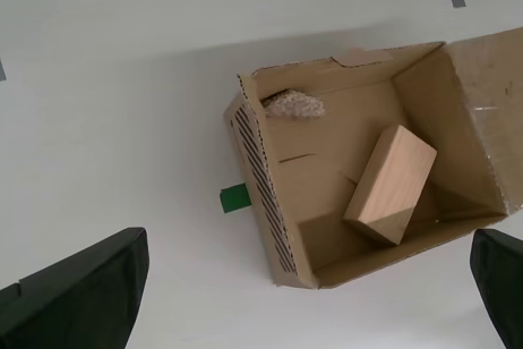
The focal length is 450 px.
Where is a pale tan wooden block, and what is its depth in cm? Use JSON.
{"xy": [392, 180], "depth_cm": 49.9}
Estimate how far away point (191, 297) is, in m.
0.452
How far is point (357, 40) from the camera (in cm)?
58.0
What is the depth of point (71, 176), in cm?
43.2
